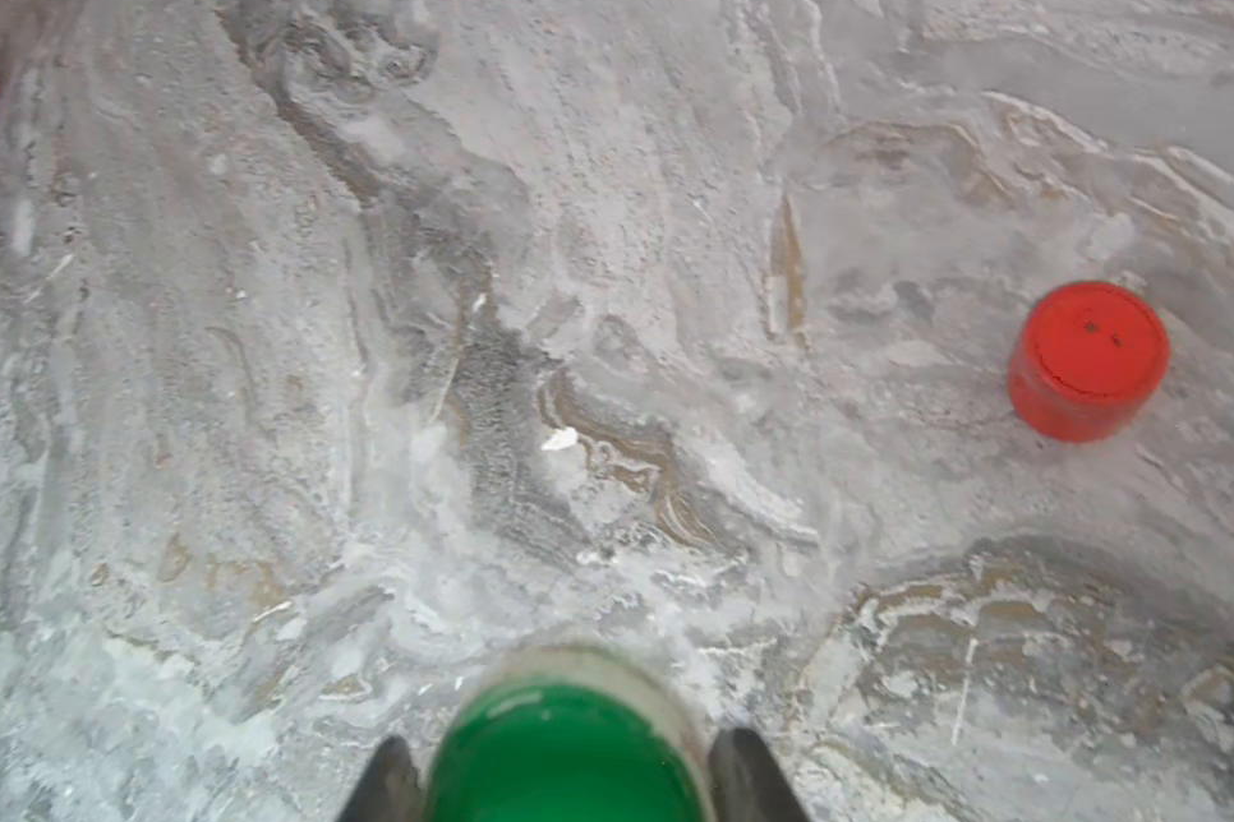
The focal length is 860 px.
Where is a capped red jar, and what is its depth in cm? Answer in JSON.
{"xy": [1092, 355], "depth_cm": 22.2}
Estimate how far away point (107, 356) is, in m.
0.378
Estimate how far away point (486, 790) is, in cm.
8.8
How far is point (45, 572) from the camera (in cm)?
34.4
